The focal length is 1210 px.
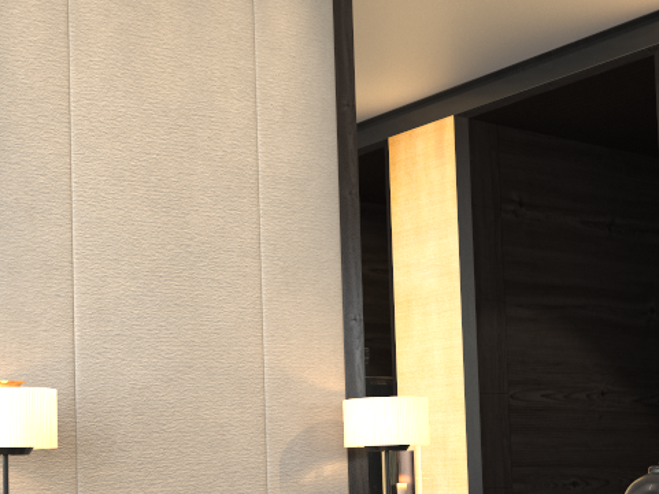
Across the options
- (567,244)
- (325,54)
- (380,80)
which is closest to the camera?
(325,54)

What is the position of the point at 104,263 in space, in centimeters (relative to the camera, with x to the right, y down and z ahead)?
(-92, 6, 493)

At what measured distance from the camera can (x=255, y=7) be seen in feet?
18.7

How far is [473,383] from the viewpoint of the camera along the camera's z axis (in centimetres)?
1083

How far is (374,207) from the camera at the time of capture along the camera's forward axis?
47.4 ft

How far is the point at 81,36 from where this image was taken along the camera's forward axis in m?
5.04

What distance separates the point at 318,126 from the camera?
5828 mm

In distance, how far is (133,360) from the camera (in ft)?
16.2

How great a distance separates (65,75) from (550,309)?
293 inches

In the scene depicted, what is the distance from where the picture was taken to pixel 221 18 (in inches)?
218

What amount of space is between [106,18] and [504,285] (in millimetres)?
6712

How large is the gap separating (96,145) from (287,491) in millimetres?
1730

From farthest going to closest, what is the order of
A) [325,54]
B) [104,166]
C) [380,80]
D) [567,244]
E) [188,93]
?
[567,244] > [380,80] > [325,54] > [188,93] > [104,166]

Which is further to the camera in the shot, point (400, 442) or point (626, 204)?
point (626, 204)

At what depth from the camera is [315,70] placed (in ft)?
19.3

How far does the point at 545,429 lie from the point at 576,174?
2509 mm

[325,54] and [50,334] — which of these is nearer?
[50,334]

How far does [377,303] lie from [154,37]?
917 cm

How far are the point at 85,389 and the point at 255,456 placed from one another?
0.89 m

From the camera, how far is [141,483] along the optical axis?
486 centimetres

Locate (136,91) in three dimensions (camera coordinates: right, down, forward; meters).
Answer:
(-0.82, -0.66, 5.18)

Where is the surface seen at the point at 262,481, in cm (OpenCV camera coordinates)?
(-29, 103, 527)

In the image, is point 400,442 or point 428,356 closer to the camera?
point 400,442
